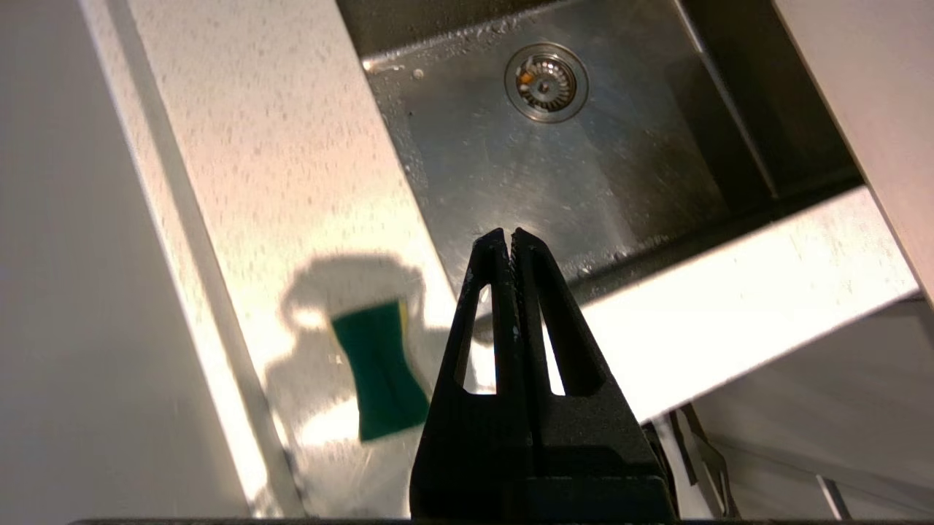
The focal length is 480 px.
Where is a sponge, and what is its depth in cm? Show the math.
Pixel: (368, 329)
Opposite edges: (366, 308), (396, 431)
Apparent size = √((396 - 366)² + (431 - 308)²) = 127 px
Actual size ≈ 8.9 cm
Depth = focal length · actual size / apparent size = 480 · 8.9 / 127 = 33.6 cm
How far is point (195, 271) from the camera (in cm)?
32.9
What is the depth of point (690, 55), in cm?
68.8
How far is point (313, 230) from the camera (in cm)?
35.8
